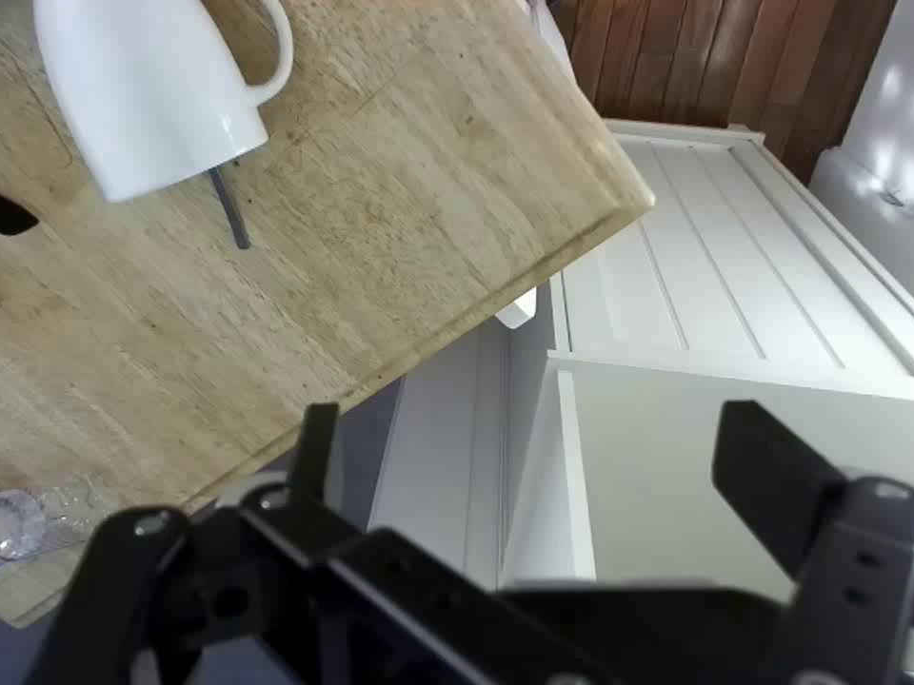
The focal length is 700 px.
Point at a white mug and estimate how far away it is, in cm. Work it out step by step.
Location: (157, 98)
Opposite edges: (58, 100), (265, 100)
Size in the image = 265 − 58 = 207 px
Physical size ≈ 10.4 cm
Depth = focal length × physical size / size in the image = 700 × 10.4 / 207 = 35.2 cm
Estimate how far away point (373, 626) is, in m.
0.086
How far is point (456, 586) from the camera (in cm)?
8.5
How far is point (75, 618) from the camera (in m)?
0.088
